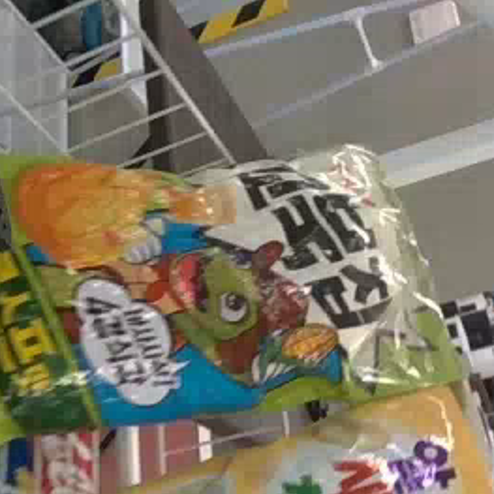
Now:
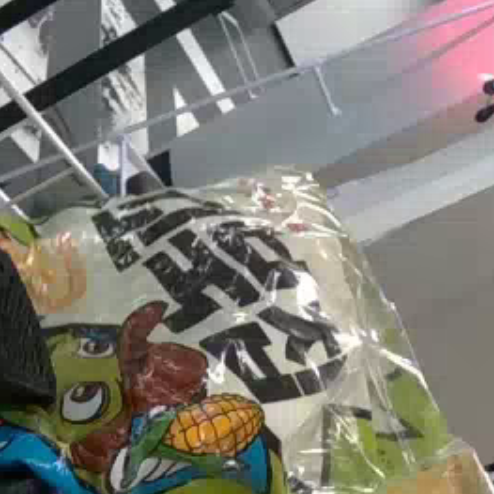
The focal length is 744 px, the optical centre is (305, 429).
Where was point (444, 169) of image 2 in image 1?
[458, 148]
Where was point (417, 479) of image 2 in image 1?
[426, 374]
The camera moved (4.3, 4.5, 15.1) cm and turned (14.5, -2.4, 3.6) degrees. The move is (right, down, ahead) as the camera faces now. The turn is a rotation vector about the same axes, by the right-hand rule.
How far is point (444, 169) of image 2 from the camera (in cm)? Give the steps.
Match in image 1: (458, 148)
Lens distortion: small
With the camera's turn undone = (458, 148) rotated by (-14.5, 2.4, -3.6) degrees = (469, 337)
Disparity in y = 337 - 169 = 168 px
Pixels from centre = 337 - 429 = -92 px
Depth = (focal length * move down - pixels from centre * move ahead) / disparity = (744 * 4.5 - (-92) * 15.1) / 168 = (3348 - (-1389.2)) / 168 = 4737.2 / 168 = 28.2 cm
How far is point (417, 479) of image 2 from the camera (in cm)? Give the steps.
Match in image 1: (426, 374)
Lens distortion: small
With the camera's turn undone = (426, 374) rotated by (-14.5, 2.4, -3.6) degrees = (462, 555)
Disparity in y = 555 - 479 = 76 px
Pixels from centre = 555 - 429 = 126 px
Depth = (focal length * move down - pixels from centre * move ahead) / disparity = (744 * 4.5 - 126 * 15.1) / 76 = (3348 - 1902.6) / 76 = 1445.4 / 76 = 19.0 cm
